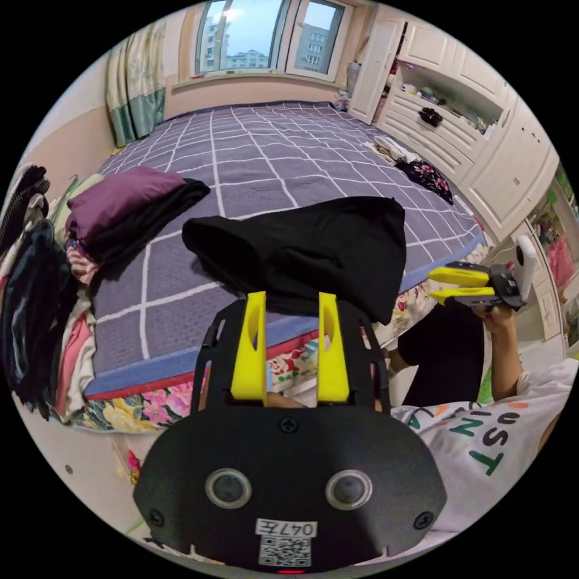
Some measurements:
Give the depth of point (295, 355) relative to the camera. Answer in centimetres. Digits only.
24.4

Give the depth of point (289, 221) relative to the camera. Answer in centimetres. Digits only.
34.1

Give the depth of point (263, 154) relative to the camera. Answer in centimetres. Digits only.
49.3

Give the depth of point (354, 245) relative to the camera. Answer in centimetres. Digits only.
33.8

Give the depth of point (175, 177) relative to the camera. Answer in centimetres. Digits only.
28.9

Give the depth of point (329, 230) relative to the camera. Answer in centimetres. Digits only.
35.0

